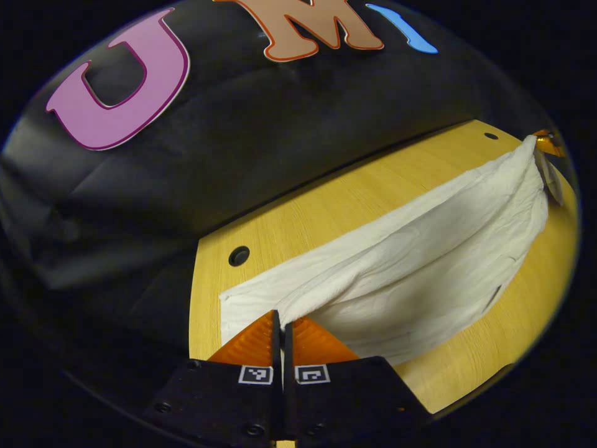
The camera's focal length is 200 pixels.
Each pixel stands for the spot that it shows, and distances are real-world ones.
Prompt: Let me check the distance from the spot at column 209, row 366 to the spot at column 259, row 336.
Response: They're about 4.3 centimetres apart.

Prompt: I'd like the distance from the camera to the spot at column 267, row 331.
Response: Close to 10.3 centimetres.

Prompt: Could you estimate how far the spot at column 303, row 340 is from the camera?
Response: Maybe 9.5 centimetres.

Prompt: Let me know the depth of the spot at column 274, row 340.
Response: The spot at column 274, row 340 sits about 9.3 centimetres away.

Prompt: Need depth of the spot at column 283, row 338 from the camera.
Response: It's about 10.3 centimetres away.

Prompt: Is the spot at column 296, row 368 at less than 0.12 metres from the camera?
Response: Yes

